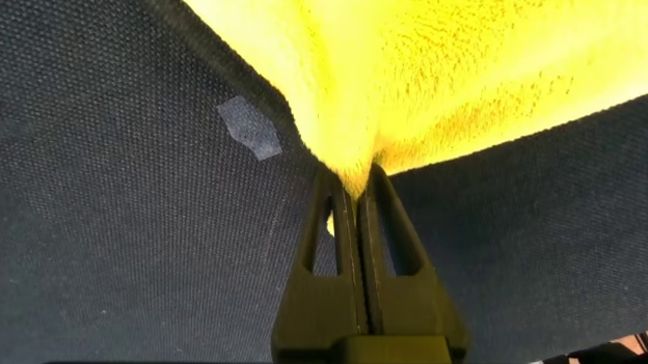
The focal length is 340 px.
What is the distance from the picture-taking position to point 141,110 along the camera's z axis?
0.117m

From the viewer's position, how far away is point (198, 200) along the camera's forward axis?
0.141 m

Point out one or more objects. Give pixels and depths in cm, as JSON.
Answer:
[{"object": "yellow towel", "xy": [428, 68], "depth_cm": 10.1}]

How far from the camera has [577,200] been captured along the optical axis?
5.47 inches

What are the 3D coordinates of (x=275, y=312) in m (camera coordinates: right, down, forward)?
(-0.027, 0.073, 0.186)

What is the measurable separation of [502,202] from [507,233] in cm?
1.9

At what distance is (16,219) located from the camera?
0.484ft

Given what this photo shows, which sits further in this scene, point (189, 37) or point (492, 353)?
point (492, 353)

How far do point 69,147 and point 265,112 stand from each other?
79mm

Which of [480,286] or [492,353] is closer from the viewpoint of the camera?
[480,286]

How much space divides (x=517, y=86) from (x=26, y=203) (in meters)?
0.197

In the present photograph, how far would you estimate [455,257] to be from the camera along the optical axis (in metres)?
0.159

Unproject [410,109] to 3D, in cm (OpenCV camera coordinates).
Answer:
(2.8, -2.4, 10.9)

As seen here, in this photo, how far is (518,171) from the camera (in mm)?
131

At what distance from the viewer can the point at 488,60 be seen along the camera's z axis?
0.099 m

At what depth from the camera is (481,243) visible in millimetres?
154

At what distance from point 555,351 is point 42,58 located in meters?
0.293

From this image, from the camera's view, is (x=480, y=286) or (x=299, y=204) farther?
(x=480, y=286)
